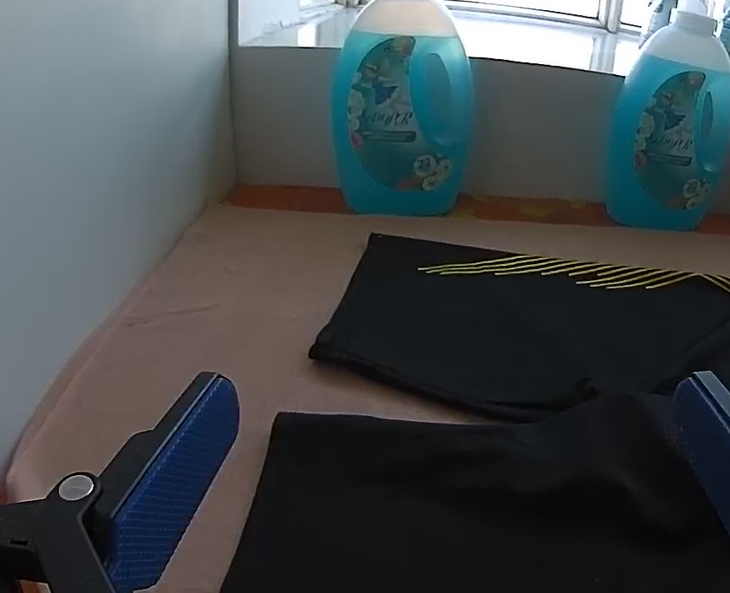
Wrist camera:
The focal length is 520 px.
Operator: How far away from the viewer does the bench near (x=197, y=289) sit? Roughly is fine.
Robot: 45 cm
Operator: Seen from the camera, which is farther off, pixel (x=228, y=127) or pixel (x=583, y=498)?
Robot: Pixel (x=228, y=127)
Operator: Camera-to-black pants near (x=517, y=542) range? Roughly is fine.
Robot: 24 cm
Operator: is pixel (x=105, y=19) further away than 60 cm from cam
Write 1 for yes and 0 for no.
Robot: 0
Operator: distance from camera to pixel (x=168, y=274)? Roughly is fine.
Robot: 47 cm
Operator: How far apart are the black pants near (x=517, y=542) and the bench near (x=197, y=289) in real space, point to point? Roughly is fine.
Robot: 34 cm
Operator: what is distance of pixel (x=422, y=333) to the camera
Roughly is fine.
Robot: 39 cm
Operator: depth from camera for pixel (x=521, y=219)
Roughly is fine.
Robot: 58 cm
